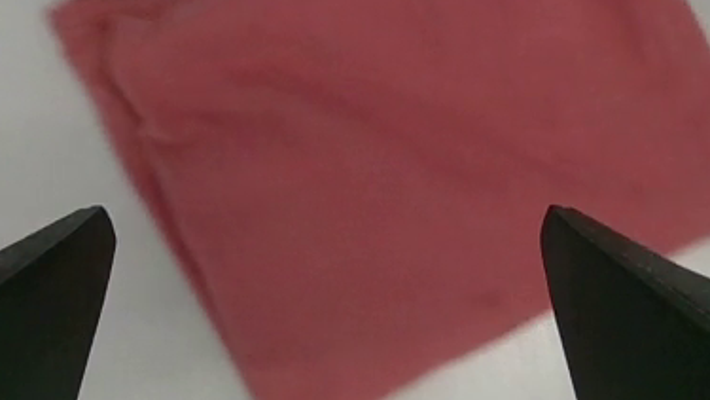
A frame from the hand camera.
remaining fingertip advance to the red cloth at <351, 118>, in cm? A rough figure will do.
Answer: 15 centimeters
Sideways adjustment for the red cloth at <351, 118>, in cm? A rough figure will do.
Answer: 1 centimeter to the right
